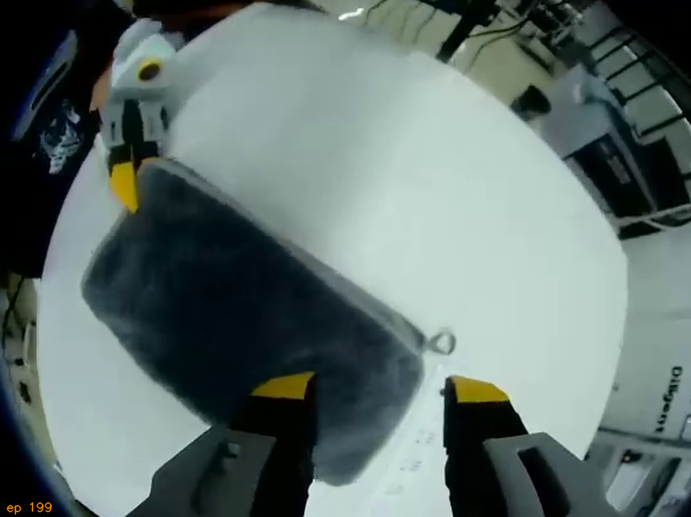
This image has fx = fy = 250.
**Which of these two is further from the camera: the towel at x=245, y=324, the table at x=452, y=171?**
The table

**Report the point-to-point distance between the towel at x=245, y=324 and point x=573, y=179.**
64.1 centimetres

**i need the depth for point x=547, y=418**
25.0 centimetres

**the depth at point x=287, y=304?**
18.9 centimetres

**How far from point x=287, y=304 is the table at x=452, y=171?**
24.8 centimetres

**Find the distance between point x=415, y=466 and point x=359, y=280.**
23.5 centimetres

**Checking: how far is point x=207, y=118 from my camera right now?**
23.8 centimetres

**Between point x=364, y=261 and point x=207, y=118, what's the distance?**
26.0 centimetres

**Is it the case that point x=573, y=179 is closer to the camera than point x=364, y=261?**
Nope

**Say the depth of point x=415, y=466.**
21.0 centimetres

